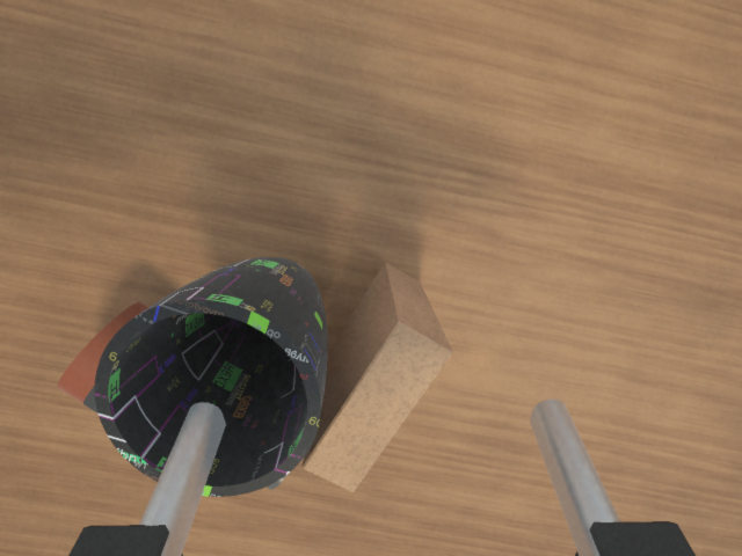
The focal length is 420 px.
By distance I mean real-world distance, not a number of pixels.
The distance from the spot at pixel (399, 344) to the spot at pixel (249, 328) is 12.7 cm.
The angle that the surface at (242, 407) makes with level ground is 86 deg.
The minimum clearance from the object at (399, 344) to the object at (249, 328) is 0.7 cm.
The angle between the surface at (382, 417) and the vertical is 90 deg.
